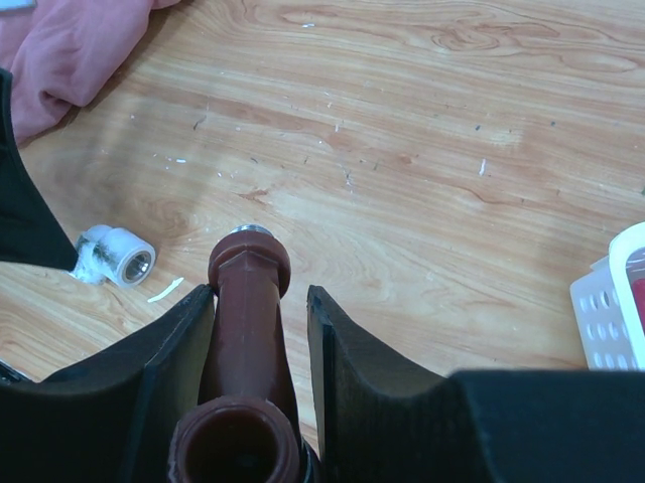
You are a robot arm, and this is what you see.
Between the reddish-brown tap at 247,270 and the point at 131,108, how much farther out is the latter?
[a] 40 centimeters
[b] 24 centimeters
b
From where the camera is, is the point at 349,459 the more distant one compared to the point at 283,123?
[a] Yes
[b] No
b
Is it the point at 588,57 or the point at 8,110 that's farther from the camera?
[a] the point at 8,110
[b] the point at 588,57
b
